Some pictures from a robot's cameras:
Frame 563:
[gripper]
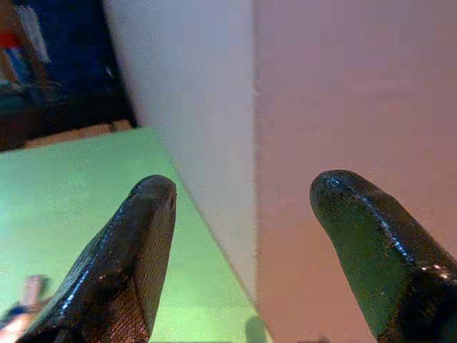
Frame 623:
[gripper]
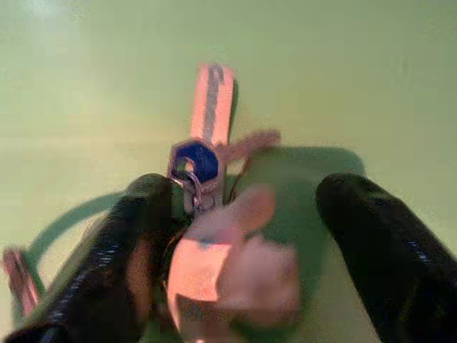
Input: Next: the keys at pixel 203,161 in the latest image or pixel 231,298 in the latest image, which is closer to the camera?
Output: pixel 231,298 in the latest image
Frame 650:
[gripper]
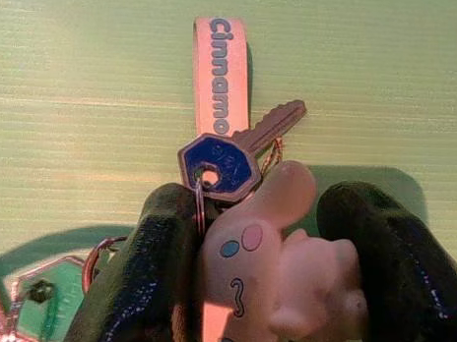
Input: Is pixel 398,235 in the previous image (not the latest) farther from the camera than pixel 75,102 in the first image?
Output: no
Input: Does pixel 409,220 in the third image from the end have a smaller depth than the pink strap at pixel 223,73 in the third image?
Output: yes
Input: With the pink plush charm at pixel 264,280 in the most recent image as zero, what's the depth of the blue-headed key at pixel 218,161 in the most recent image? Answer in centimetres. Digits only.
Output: 3.1
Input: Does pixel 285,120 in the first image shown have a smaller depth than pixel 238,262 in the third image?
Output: no
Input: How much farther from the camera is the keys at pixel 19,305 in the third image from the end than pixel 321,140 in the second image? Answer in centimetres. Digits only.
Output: 17.3
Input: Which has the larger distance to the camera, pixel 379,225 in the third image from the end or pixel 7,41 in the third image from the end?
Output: pixel 7,41 in the third image from the end
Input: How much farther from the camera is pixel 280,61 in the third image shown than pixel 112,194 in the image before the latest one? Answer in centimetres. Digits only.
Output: 3.1
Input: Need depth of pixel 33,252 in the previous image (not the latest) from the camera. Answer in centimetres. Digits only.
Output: 9.5
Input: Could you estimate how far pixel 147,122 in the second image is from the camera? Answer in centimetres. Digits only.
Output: 11.3
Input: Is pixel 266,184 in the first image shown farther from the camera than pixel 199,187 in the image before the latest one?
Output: yes
